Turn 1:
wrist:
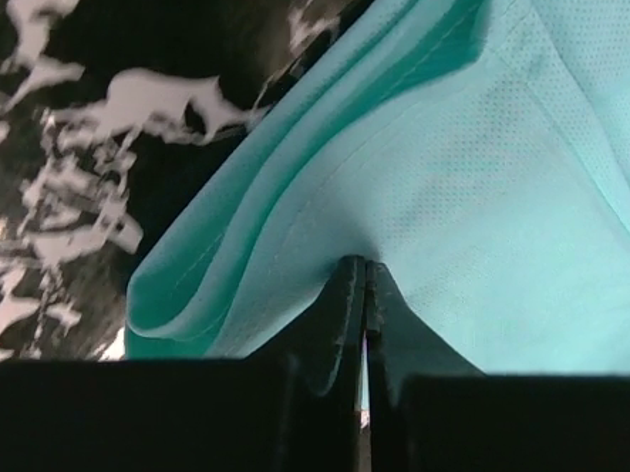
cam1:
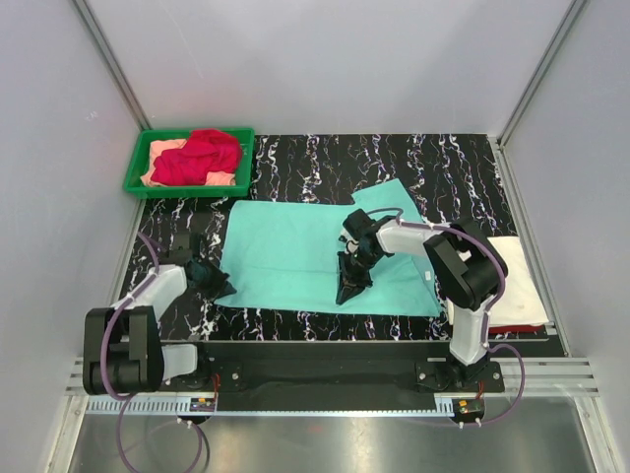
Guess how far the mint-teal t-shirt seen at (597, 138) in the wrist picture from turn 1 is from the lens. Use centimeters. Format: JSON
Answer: {"result_cm": 14.0}
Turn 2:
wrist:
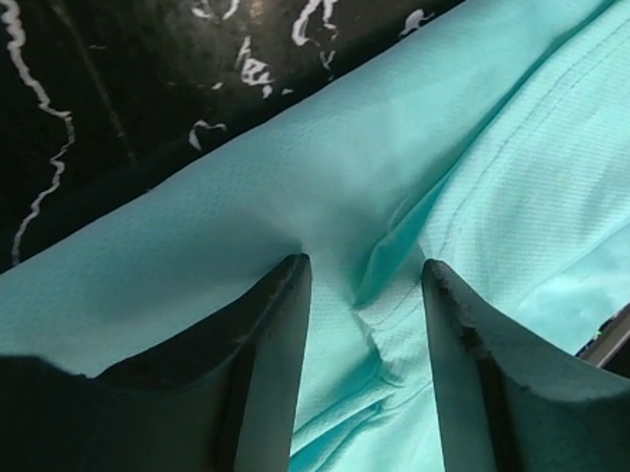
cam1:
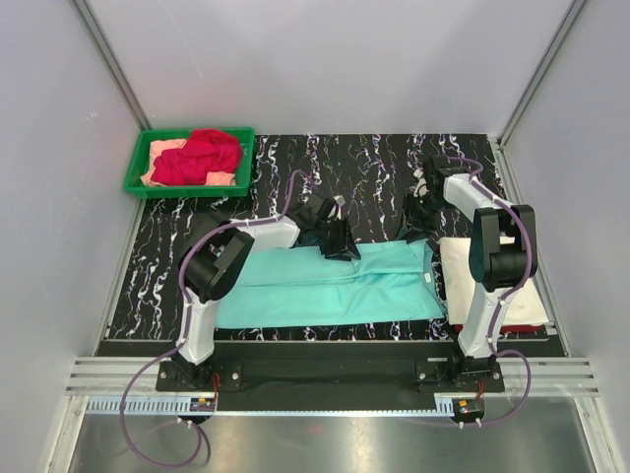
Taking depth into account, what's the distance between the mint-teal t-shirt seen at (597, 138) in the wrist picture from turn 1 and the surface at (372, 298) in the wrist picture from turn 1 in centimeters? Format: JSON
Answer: {"result_cm": 8.0}
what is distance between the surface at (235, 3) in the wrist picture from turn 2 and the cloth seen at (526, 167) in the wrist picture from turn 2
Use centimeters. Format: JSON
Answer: {"result_cm": 10.7}
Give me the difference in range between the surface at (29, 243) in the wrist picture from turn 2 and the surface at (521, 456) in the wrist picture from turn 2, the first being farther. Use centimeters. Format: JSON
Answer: {"result_cm": 5.3}
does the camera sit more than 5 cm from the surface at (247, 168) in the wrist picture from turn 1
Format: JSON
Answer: {"result": true}
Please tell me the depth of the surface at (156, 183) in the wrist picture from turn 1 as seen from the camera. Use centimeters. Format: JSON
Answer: {"result_cm": 11.3}
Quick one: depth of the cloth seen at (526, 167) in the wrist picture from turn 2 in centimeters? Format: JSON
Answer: {"result_cm": 17.2}
